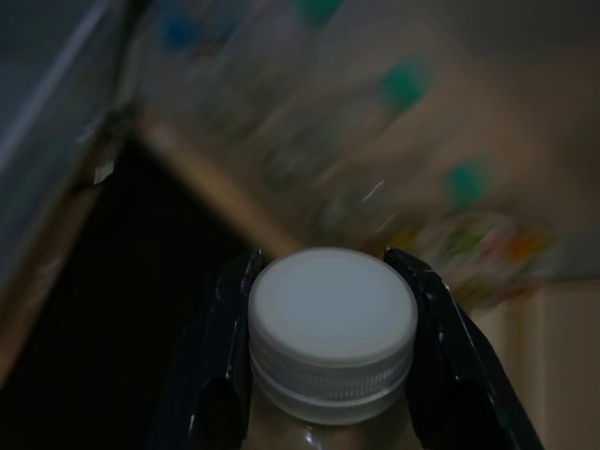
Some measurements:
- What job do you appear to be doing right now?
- Gripping and moving a bottle
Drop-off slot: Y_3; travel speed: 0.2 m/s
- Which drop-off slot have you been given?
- The drop-off slot is Y_3.
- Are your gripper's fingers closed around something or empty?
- Closed around something
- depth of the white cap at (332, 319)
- 74 mm.
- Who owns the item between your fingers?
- Can't tell from the photo
